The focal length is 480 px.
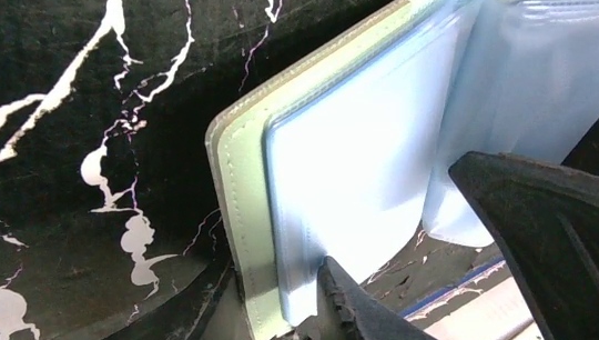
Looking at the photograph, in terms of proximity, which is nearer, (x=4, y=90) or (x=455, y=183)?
(x=4, y=90)

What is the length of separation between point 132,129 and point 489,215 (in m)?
0.11

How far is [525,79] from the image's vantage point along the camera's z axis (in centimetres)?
13.5

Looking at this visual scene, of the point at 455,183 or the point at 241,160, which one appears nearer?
the point at 241,160

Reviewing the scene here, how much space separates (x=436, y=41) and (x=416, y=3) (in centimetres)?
1.3

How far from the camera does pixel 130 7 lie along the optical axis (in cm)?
8.1

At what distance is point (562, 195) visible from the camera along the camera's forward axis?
12.8 centimetres

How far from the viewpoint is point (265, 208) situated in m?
0.12

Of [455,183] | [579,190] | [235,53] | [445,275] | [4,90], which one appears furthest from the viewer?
[445,275]

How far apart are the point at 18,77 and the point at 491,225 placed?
0.13 meters

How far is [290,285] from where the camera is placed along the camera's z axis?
140mm

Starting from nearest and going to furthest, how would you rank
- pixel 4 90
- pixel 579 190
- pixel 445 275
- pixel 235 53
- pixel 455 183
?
pixel 4 90
pixel 235 53
pixel 579 190
pixel 455 183
pixel 445 275

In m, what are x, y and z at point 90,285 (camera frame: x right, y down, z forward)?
(-0.053, 0.029, 0.118)

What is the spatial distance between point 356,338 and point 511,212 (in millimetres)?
84

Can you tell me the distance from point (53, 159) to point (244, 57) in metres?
0.04

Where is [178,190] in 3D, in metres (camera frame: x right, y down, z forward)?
(-0.029, 0.005, 0.115)

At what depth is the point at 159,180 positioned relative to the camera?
0.11 meters

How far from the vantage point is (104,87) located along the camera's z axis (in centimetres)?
8.7

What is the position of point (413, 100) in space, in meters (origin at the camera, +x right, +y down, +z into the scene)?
(0.030, -0.018, 0.130)

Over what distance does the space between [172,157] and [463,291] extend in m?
0.30

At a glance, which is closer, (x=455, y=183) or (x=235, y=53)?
(x=235, y=53)

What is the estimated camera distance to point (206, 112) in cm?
10.5

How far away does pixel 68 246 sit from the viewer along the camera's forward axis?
10.6cm
